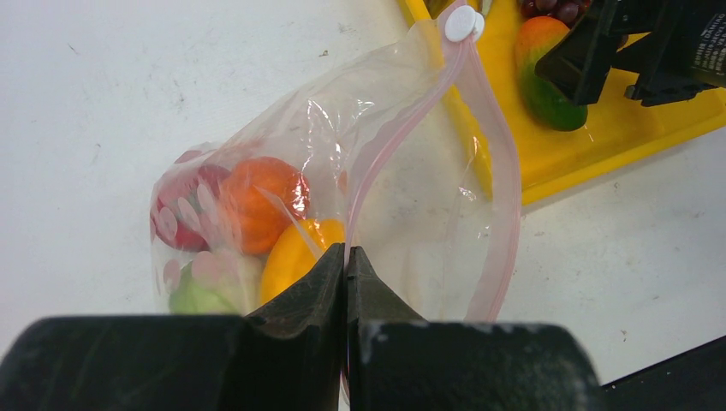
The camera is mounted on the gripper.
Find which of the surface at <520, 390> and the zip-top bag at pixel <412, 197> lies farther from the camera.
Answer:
the zip-top bag at pixel <412, 197>
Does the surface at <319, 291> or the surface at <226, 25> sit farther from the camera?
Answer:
the surface at <226, 25>
